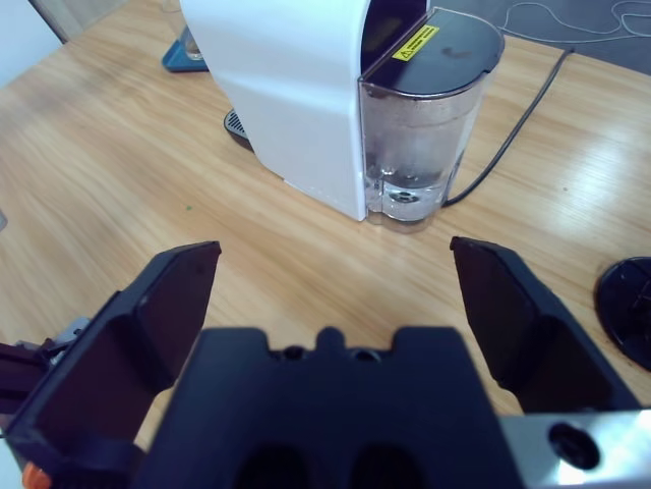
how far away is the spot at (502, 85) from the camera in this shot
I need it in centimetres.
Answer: Approximately 42.2 cm.
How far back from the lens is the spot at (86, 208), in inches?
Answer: About 16.6 in.
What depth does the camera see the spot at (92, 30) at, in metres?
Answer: Estimated at 0.715 m.
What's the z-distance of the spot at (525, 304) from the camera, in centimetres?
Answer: Estimated at 7.6 cm.
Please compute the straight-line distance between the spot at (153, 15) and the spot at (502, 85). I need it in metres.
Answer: Close to 0.789 m.
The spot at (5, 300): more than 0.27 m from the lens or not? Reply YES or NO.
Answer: YES
